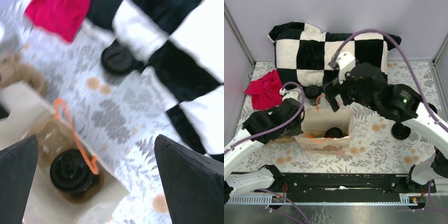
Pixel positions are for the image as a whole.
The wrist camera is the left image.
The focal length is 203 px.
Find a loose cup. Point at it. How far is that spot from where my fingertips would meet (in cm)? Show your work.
Where the fingertips would meet: pixel (96, 139), depth ≈ 14.9 cm
Loose cup: pixel (119, 58), depth ≈ 49.3 cm
Forward = object depth - fingertip depth = 49.3 - 14.9 = 34.4 cm
Right of the fingertips ≈ 5.5 cm
Down from the fingertips ≈ -15.5 cm
Straight-line distance = √(forward² + right² + down²) = √(34.4² + 5.5² + (-15.5)²) = 38.1 cm
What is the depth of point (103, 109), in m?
0.565
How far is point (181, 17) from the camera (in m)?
0.408
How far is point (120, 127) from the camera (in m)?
0.554
